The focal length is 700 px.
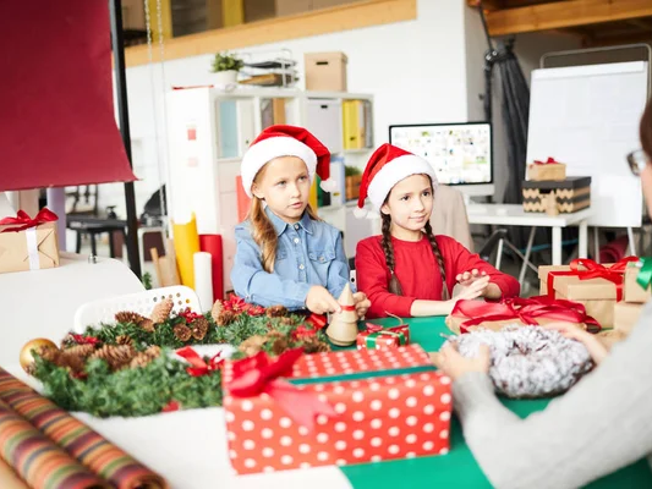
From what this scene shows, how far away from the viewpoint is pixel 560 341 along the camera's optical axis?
128 centimetres

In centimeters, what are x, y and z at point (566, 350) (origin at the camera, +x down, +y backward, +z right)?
(19, -125, 43)

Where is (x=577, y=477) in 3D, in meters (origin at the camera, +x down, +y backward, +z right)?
(0.31, -0.93, 0.34)

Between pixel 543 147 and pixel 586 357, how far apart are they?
15.4 feet

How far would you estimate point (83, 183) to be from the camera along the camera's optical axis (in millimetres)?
2874

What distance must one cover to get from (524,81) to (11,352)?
5.58m

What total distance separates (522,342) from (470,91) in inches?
211

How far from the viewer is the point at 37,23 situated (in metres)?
2.71

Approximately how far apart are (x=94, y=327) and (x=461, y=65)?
521 cm

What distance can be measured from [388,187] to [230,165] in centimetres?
237

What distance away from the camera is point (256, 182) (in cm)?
234

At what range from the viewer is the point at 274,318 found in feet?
5.20

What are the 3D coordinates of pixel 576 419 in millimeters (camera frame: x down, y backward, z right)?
(230, -917, 328)

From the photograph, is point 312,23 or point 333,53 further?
point 312,23

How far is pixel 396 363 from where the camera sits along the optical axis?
1133 mm

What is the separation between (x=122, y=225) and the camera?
617 centimetres

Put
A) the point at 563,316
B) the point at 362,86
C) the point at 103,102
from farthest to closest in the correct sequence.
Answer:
the point at 362,86 → the point at 103,102 → the point at 563,316

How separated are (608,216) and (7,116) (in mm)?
4134

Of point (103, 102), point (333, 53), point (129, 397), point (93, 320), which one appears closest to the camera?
point (129, 397)

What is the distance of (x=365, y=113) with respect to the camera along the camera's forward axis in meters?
6.09

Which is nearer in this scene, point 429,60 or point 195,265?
point 195,265

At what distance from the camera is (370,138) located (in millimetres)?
6108

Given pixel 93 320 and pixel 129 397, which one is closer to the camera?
pixel 129 397
